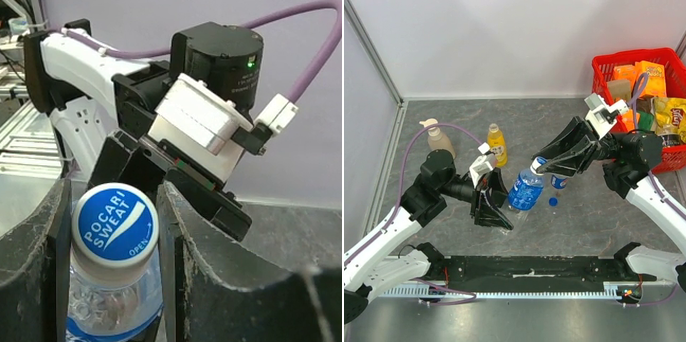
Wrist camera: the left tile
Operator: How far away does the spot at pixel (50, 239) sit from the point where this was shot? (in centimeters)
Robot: 9.0 centimeters.
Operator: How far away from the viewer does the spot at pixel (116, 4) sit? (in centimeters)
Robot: 74.1 centimeters.
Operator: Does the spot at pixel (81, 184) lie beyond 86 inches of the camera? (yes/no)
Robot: No.
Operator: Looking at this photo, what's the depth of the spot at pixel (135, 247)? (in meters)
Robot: 0.089 meters.
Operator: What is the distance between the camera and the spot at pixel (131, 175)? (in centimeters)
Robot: 28.0 centimeters.
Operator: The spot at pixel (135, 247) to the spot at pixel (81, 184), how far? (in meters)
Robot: 0.850 meters.
